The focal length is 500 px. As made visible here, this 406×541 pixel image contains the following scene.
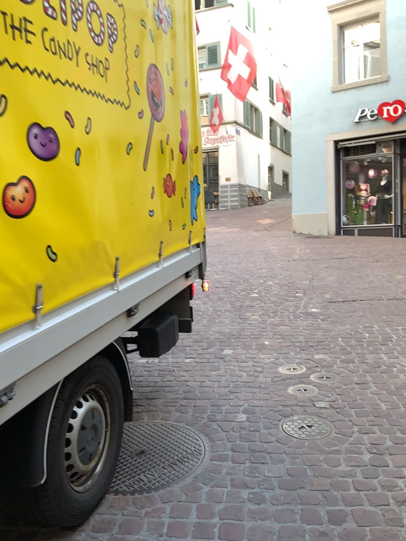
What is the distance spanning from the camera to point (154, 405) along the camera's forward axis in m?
3.18

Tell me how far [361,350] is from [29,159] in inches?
128

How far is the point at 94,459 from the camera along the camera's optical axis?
7.16 feet

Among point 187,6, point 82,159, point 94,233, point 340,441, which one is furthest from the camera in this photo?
point 187,6

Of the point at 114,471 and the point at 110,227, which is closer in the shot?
the point at 110,227

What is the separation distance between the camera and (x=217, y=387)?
11.2ft

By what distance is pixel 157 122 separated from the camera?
261 cm

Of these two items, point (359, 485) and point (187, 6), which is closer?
point (359, 485)

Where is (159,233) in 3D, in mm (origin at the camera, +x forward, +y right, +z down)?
(2751, -241, -202)

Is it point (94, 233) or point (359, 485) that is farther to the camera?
point (359, 485)

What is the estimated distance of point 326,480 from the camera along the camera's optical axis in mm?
2292

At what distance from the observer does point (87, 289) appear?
1924 millimetres

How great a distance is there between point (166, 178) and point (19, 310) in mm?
1494

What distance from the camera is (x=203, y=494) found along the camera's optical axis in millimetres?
2243

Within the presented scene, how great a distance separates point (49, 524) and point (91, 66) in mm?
1829

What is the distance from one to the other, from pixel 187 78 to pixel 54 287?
6.00 ft

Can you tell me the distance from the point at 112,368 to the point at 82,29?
4.80 ft

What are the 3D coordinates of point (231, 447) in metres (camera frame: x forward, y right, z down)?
(2.62, 0.15, 0.93)

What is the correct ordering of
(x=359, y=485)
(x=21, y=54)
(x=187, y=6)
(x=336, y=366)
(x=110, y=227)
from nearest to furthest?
1. (x=21, y=54)
2. (x=110, y=227)
3. (x=359, y=485)
4. (x=187, y=6)
5. (x=336, y=366)

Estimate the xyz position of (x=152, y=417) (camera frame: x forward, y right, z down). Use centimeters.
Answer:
(303, -31, 89)

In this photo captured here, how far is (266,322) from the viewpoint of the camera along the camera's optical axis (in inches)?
194

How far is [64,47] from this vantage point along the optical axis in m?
1.69

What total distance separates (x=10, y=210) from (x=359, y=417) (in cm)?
229
